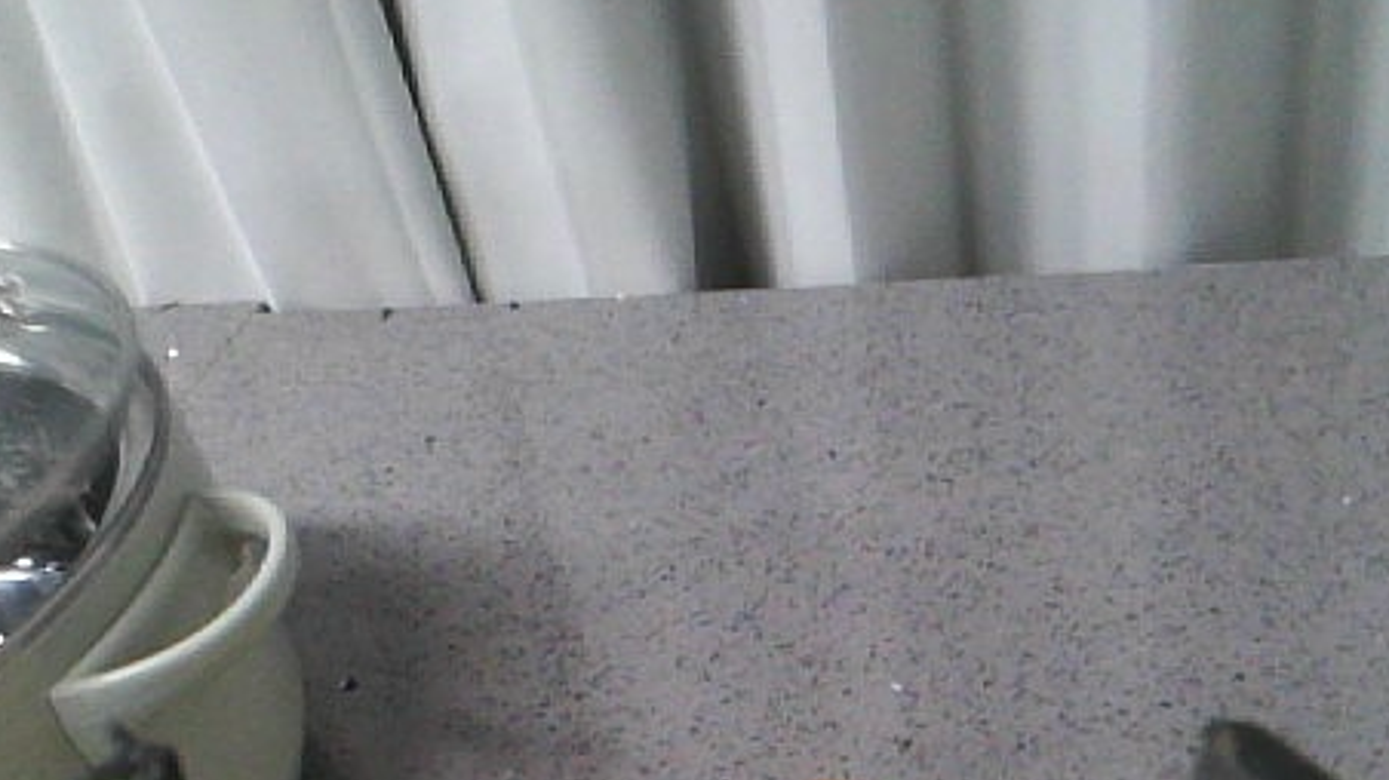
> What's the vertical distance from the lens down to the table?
326mm.
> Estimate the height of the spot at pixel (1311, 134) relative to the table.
37mm.
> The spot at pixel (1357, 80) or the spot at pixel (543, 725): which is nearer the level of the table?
The spot at pixel (543, 725).
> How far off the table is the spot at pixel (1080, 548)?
0mm.
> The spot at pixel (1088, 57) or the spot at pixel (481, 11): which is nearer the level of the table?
The spot at pixel (1088, 57).
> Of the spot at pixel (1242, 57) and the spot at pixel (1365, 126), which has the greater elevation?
The spot at pixel (1242, 57).
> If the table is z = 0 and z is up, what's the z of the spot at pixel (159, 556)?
122mm.
